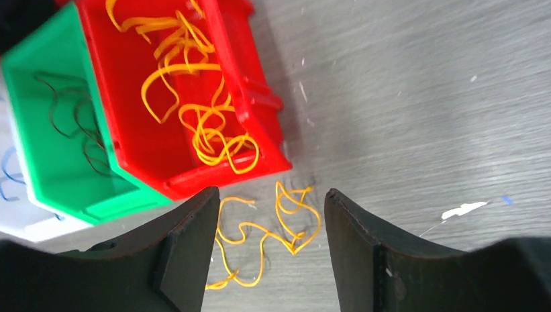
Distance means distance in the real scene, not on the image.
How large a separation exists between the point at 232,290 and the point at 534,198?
26.0cm

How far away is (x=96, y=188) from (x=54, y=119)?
0.273ft

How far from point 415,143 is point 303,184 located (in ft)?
0.312

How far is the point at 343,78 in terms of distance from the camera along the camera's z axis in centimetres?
23.3

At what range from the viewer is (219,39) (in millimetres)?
186

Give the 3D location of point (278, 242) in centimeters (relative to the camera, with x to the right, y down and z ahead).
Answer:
(0.2, 7.9, 26.6)

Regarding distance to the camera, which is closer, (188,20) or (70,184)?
(188,20)

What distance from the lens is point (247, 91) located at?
18.9 cm

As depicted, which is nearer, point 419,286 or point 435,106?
point 419,286

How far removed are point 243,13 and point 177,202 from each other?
19.5 cm

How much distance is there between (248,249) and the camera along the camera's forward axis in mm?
279

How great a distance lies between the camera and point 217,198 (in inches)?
5.84

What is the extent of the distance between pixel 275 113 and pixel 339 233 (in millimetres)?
147

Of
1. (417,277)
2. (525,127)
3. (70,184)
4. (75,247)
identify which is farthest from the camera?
(75,247)

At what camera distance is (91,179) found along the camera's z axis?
317mm

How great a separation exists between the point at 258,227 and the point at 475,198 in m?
0.167

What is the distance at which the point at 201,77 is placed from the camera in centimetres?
27.9

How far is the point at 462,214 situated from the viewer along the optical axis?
0.207 meters

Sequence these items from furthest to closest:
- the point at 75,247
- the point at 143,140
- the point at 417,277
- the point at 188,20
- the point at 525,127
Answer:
the point at 75,247 → the point at 188,20 → the point at 143,140 → the point at 525,127 → the point at 417,277

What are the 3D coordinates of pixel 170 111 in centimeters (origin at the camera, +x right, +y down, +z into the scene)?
(-10.1, -4.3, 27.9)

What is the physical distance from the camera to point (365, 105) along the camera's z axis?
0.747 feet

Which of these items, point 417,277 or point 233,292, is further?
point 233,292

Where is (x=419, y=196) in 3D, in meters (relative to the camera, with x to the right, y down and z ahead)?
(0.108, 0.031, 0.217)
